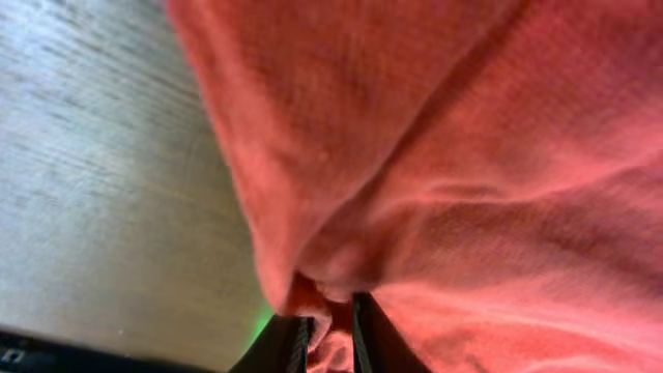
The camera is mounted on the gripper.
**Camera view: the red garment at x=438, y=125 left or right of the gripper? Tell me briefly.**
The red garment at x=438, y=125 is positioned to the gripper's right.

